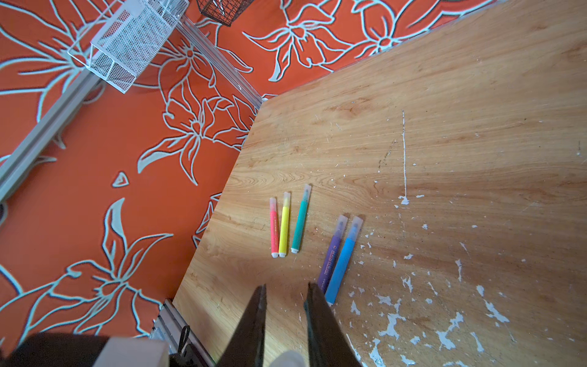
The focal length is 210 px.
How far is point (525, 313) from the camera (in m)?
0.196
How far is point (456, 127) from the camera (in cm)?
31.3
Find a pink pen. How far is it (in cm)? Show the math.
Position in the image: (272, 200)
Edges: (273, 197), (275, 257)
Size in pixels = sqrt((275 - 273)**2 + (257 - 197)**2) = 60 px
True size ~ 13.5 cm
Distance from the camera = focal length * true size / size in pixels = 210 * 13.5 / 60 = 47.2 cm
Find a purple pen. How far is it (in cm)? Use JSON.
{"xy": [335, 242], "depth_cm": 34.3}
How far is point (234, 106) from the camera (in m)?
0.800
